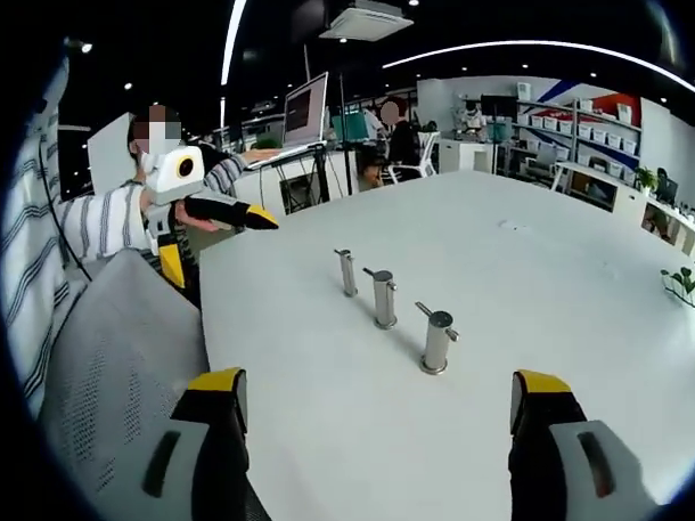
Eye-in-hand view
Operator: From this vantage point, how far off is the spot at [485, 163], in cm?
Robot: About 335.0 cm.
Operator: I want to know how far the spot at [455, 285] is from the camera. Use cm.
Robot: About 30.2 cm.
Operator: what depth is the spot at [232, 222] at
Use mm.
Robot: About 288 mm.
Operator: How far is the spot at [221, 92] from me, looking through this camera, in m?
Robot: About 3.457 m.
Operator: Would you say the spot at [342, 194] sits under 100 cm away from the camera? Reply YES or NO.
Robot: NO.
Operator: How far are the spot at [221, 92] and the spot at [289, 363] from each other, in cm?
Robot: About 535.3 cm.
